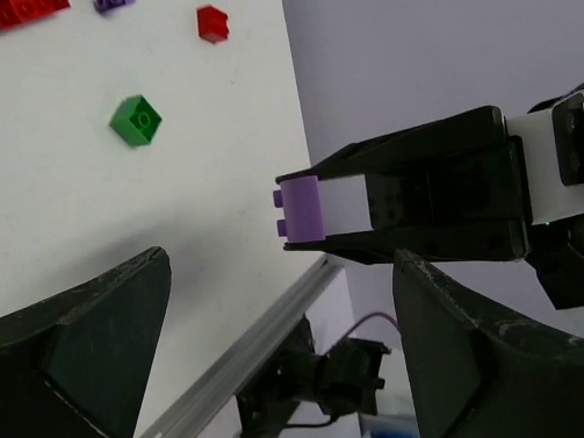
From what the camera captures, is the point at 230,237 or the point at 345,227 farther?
the point at 345,227

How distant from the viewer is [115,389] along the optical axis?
10.7cm

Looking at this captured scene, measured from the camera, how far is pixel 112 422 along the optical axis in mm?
105

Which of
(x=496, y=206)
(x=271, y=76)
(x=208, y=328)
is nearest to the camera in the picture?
(x=496, y=206)

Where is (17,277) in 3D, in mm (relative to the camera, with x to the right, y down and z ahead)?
(-190, 40, 316)

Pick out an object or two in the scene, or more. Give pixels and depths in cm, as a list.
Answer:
- green brick [136, 117]: 39.4 cm
- small red brick [213, 22]: 50.3 cm

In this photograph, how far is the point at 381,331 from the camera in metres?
0.880

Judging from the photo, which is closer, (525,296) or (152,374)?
(152,374)

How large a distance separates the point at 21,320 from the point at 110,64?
36.1 centimetres

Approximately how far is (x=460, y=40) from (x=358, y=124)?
202mm

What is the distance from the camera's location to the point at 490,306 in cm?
9.4

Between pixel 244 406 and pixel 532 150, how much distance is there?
442mm

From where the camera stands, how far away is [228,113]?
0.554 m

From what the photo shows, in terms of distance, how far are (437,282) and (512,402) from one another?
0.046 metres

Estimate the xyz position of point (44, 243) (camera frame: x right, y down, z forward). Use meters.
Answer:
(-0.182, 0.018, 0.334)

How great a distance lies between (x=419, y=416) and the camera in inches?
4.52

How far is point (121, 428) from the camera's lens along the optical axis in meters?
0.111

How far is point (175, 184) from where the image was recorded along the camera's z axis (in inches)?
18.31
